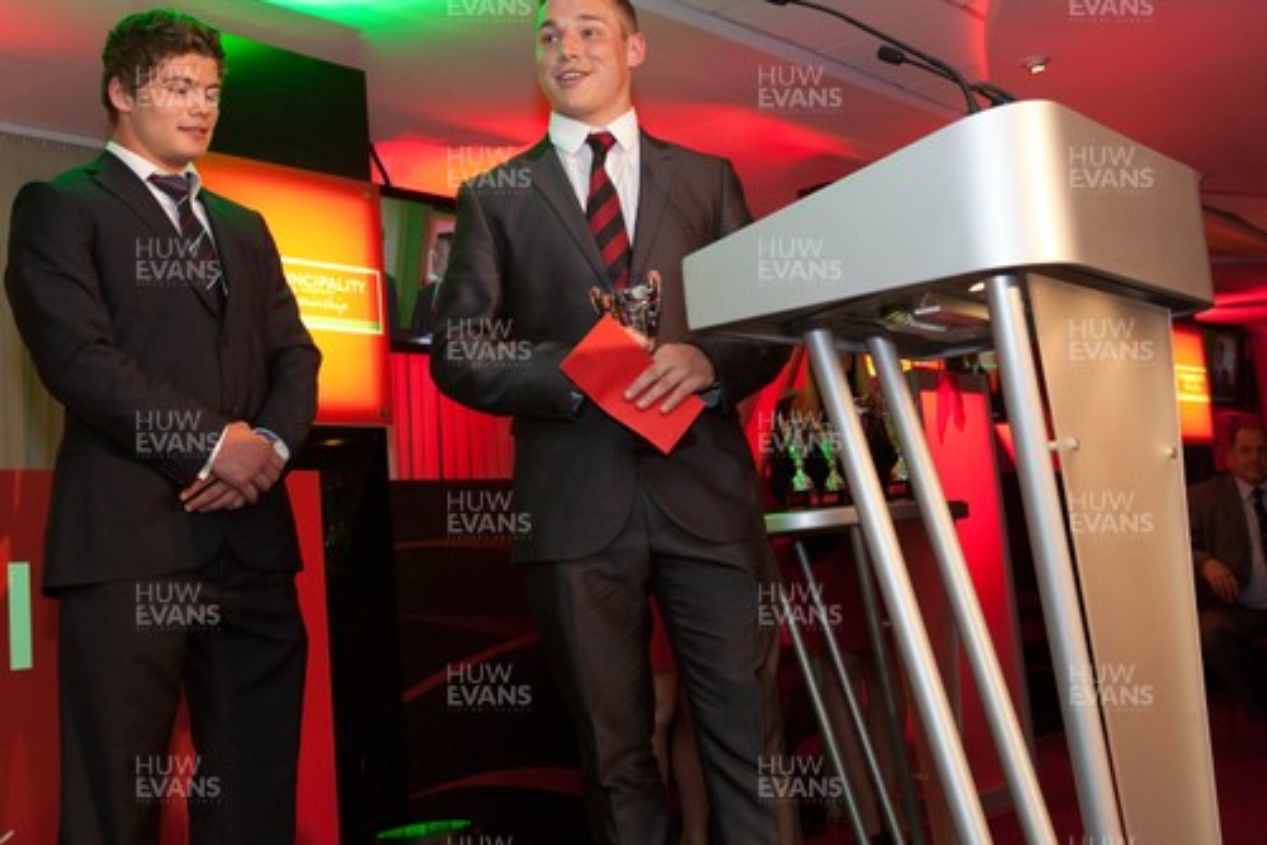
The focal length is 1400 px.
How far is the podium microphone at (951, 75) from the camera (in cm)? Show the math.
Opposite edges: (878, 47), (1003, 105)
True span parallel to the image plane ≈ 14.0 cm
Apparent span = √((1003 - 878)² + (105 - 47)²) = 138 px
Depth = focal length × true span / apparent span = 1400 × 14.0 / 138 = 142.0 cm
